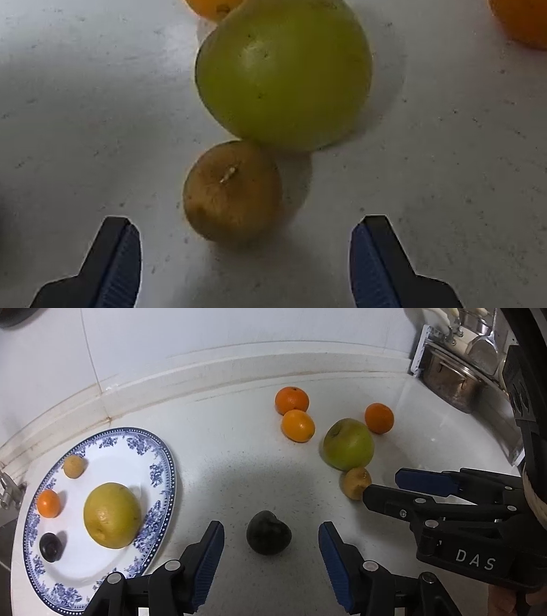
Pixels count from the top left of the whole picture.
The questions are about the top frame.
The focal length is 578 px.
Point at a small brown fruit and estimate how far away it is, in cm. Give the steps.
Pixel: (232, 191)
Endpoints: (232, 140), (232, 247)
Span in the image = 247 − 140 = 107 px
Real span ≈ 2.8 cm
Distance = focal length × real span / span in the image = 578 × 2.8 / 107 = 15.1 cm
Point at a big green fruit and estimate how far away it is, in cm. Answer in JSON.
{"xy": [284, 62], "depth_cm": 14.3}
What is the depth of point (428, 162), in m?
0.16
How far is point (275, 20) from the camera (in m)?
0.14
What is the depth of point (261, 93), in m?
0.14
